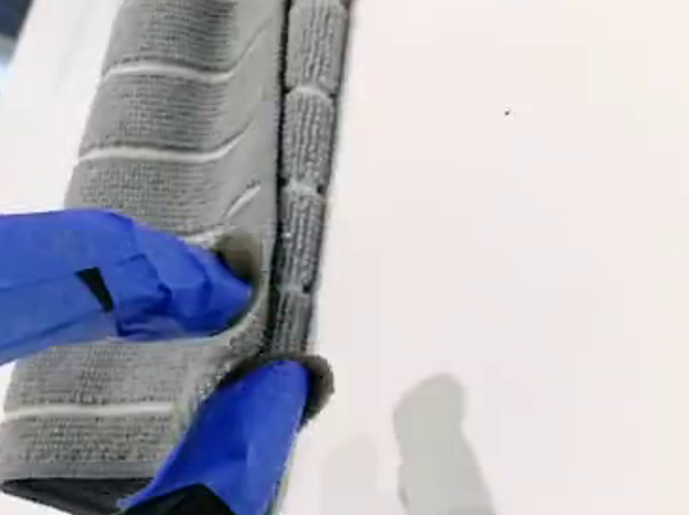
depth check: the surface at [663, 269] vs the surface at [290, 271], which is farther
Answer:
surface at [290, 271]
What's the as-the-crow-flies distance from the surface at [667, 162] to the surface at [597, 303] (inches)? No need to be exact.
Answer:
1
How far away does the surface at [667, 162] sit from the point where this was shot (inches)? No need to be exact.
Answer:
5
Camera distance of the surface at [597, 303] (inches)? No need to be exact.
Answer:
5
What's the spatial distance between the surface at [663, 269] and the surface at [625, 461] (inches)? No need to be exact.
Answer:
1
